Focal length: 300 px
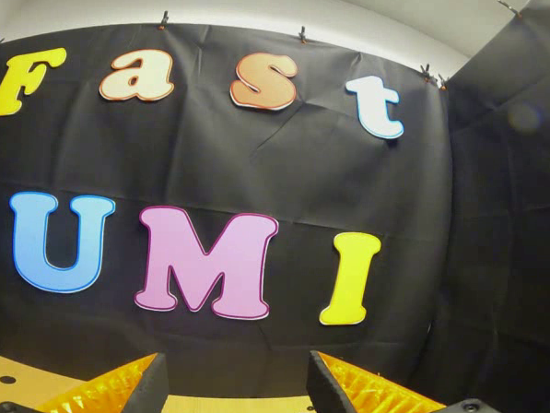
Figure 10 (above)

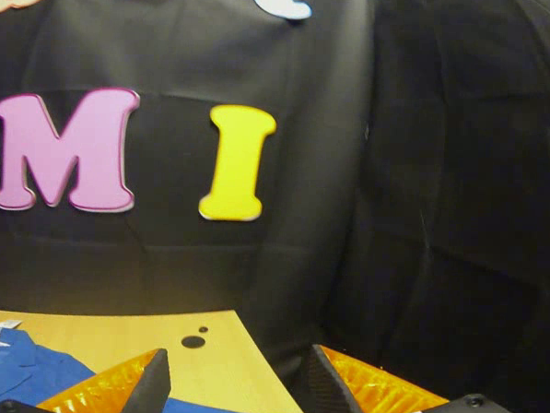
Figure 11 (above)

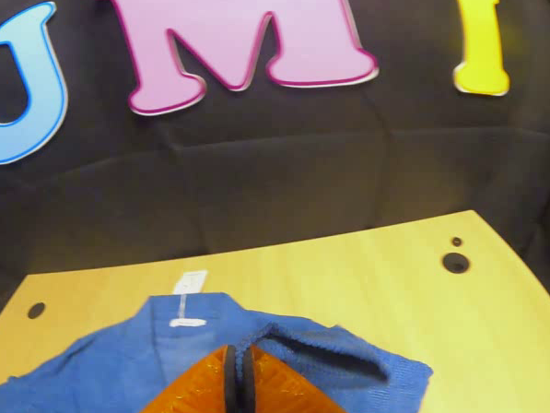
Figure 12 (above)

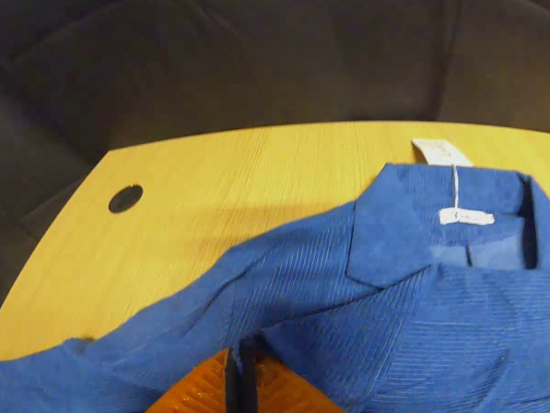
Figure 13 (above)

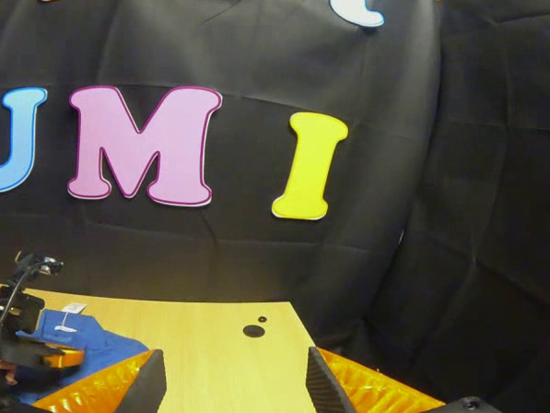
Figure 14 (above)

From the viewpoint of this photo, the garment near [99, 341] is 49.5 cm away.
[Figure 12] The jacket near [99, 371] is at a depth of 30.2 cm.
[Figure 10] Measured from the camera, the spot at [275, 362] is 75.4 cm away.
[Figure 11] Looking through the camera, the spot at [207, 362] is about 51.8 cm away.
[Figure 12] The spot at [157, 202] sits 50.1 cm from the camera.
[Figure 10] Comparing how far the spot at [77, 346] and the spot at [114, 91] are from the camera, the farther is the spot at [114, 91].
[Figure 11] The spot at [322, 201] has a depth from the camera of 85.8 cm.
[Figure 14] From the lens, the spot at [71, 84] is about 52.5 cm away.
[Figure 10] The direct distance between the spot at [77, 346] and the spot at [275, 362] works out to 59.1 cm.
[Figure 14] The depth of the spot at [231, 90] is 65.1 cm.
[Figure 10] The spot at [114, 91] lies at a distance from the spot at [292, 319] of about 95.6 cm.
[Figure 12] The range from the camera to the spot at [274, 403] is 8.5 cm.
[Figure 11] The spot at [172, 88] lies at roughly 61.9 cm from the camera.
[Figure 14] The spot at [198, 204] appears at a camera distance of 69.5 cm.
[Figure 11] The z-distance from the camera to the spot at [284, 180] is 79.5 cm.
